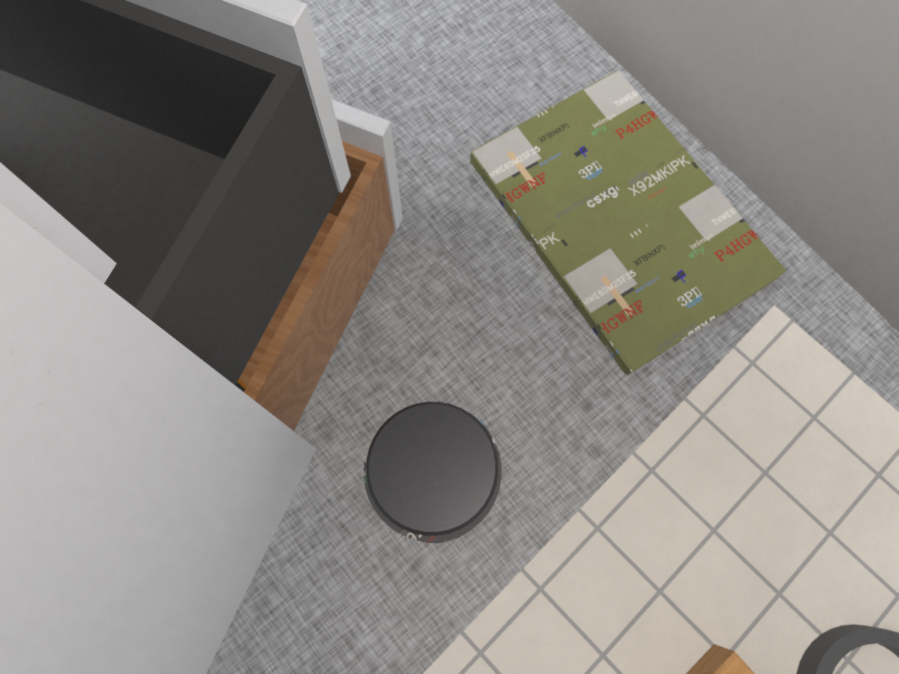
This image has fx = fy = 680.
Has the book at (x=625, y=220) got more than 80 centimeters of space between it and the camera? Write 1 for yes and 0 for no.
0
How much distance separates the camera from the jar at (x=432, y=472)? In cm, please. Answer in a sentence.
The z-distance from the camera to the jar at (x=432, y=472) is 39.1 centimeters.
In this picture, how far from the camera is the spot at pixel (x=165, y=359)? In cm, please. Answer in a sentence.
The spot at pixel (x=165, y=359) is at a depth of 24.3 centimeters.
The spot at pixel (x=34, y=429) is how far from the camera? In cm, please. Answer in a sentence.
Measured from the camera, the spot at pixel (x=34, y=429) is 18.8 centimeters away.
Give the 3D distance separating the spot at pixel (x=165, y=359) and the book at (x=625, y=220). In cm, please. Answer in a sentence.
The actual distance between the spot at pixel (x=165, y=359) and the book at (x=625, y=220) is close to 40.5 centimeters.
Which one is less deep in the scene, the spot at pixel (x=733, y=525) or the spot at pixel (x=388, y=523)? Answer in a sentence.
Between the spot at pixel (x=733, y=525) and the spot at pixel (x=388, y=523), the lens is nearest to the spot at pixel (x=388, y=523).
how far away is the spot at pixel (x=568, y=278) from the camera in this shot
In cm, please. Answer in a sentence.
The spot at pixel (x=568, y=278) lies at roughly 53.6 centimeters from the camera.
